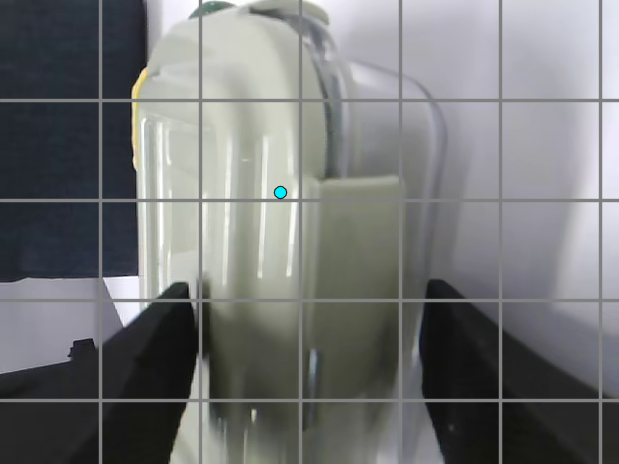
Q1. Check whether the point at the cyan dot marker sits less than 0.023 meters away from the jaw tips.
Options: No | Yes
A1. No

